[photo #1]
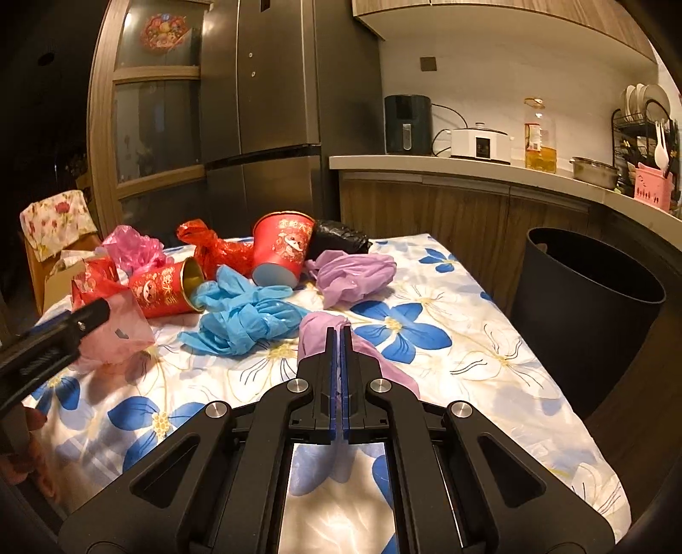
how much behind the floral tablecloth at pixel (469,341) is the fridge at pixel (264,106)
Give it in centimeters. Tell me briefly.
Depth difference is 59.4 cm.
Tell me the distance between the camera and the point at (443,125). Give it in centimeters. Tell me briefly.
108.9 cm, roughly.
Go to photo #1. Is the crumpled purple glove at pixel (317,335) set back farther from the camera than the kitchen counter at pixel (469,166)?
no
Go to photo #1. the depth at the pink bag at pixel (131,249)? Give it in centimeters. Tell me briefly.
About 26.9 cm.
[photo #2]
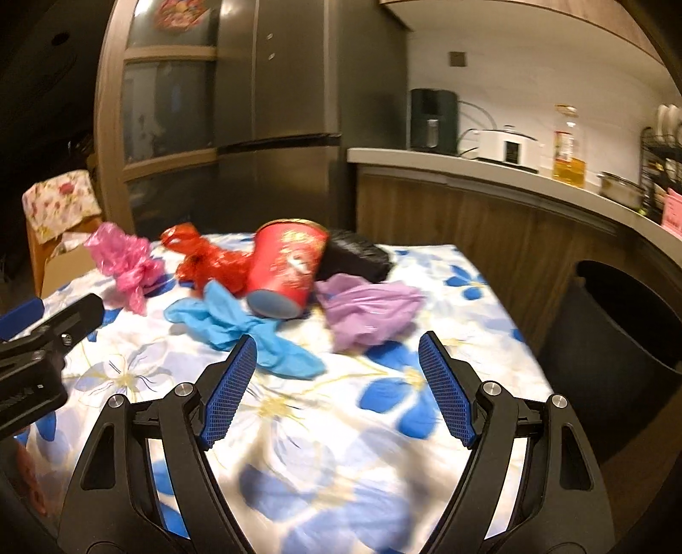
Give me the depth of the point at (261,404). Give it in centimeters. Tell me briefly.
Roughly 15.9 cm.
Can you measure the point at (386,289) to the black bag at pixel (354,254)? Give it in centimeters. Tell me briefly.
I get 6.3 cm.
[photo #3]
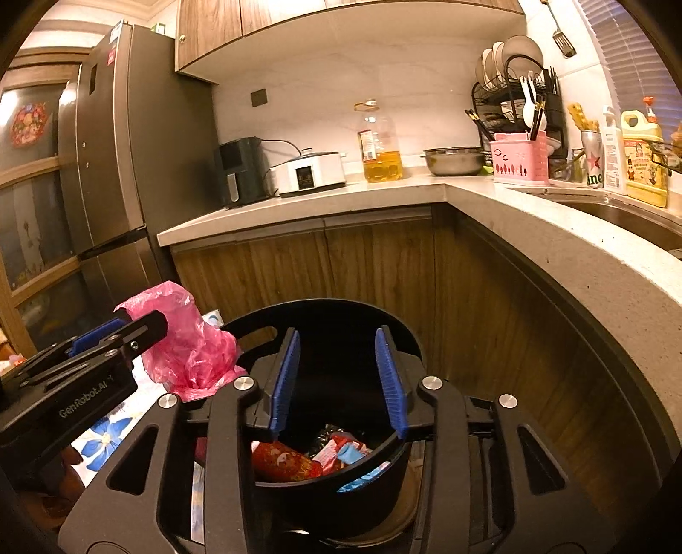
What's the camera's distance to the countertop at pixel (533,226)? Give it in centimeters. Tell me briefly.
I'd say 19.8 cm.
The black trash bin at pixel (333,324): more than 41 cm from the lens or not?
no
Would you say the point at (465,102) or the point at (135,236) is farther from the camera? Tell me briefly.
Looks like the point at (465,102).
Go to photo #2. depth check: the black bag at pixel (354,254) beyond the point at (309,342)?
yes
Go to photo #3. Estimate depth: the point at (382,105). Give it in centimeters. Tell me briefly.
I'd say 100.4 cm.
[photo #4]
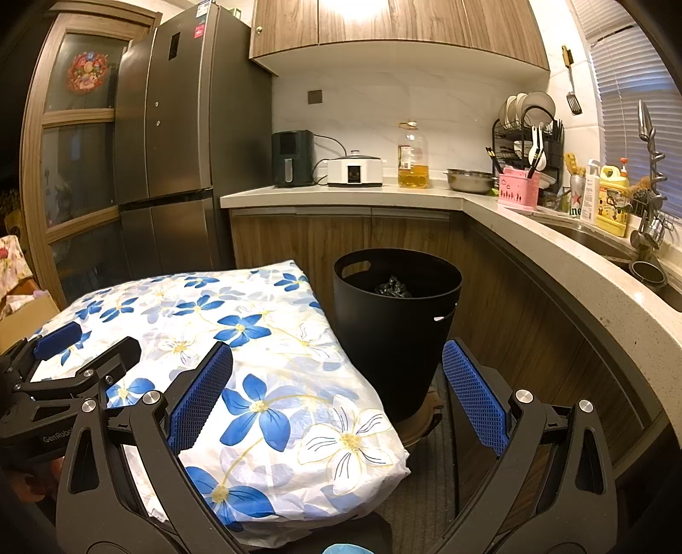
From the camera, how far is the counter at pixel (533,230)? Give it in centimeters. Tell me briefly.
About 35.3 cm.
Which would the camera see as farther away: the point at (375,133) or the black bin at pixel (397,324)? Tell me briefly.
The point at (375,133), I'd say.
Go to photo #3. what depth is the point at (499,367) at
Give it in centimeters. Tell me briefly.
Its depth is about 35.8 cm.
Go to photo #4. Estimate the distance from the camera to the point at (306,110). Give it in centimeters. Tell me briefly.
It's about 130.7 cm away.
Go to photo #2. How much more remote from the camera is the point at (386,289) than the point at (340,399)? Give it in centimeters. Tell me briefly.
Depth difference is 5.0 cm.
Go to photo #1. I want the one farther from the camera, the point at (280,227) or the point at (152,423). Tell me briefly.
It would be the point at (280,227).
